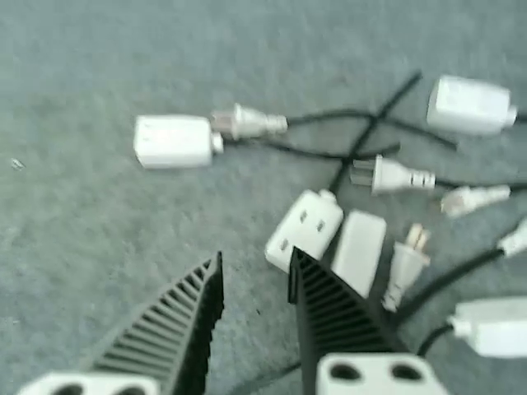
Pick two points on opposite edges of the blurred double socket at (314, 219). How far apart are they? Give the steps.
Real size ≈ 5.2 cm
Edge pixels: (281, 269), (332, 193)
Apparent size = √((332 - 281)² + (269 - 193)²) = 92 px
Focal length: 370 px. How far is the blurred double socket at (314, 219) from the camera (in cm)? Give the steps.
Depth = focal length × real size / apparent size = 370 × 5.2 / 92 = 20.9 cm
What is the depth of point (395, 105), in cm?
24.1
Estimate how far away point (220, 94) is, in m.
0.251
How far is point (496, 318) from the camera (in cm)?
19.8
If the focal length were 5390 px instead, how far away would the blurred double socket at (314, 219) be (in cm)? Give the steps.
Depth = focal length × real size / apparent size = 5390 × 5.2 / 92 = 304.7 cm
